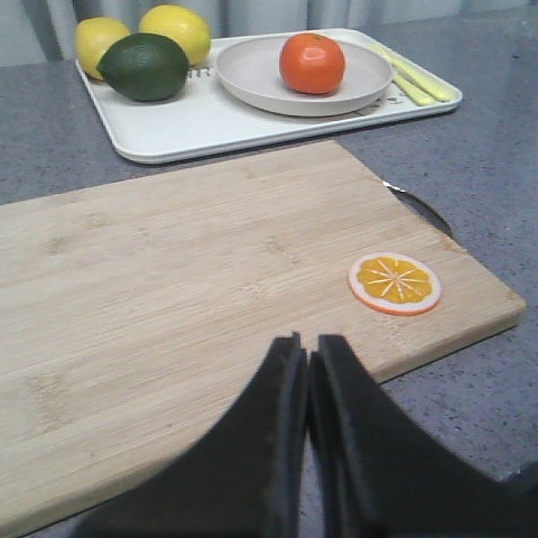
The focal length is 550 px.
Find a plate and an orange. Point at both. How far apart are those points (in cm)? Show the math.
Plate: pixel (248, 66), depth ~ 66.5 cm
Orange: pixel (395, 285), depth ~ 34.2 cm
Offset in the image plane ~ 27.1 cm
Depth offset = 66.5 - 34.2 = 32.3 cm
Straight-line distance = sqrt(offset in the image plane**2 + depth offset**2) = sqrt(27.1**2 + 32.3**2) = 42.2 cm
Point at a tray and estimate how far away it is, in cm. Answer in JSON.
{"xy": [203, 122], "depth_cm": 54.3}
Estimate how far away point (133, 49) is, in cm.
53.2
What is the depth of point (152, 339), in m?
0.30
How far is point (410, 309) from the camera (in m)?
0.33
